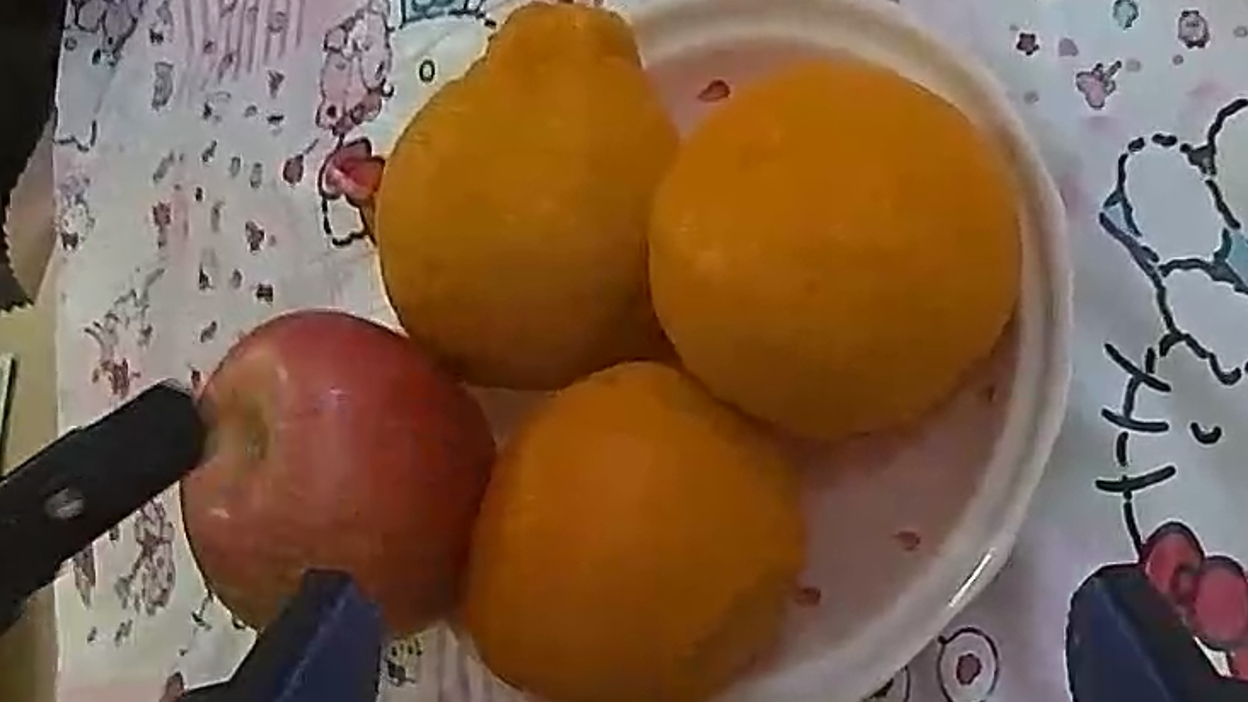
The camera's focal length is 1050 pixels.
### At which pixel can you see a white plate, and how far away, in mm? Don't guess: give "not visible" if it isn't shown.
(1030,367), 218 millimeters

### oranges visible?
yes

